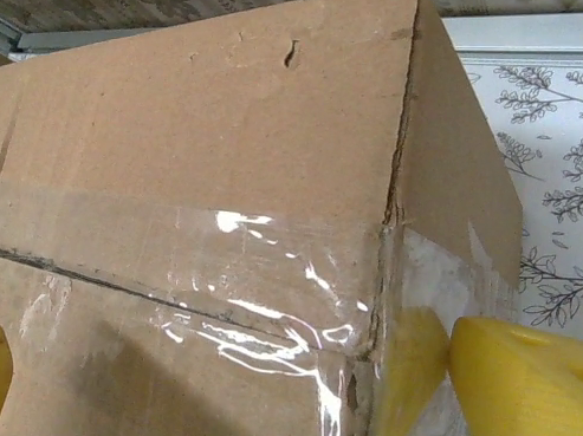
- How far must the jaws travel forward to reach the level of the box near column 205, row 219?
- That'd be 1.2 cm.
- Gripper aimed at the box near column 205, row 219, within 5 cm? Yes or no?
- yes
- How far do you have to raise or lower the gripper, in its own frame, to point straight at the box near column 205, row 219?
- Go 2.3 cm up.
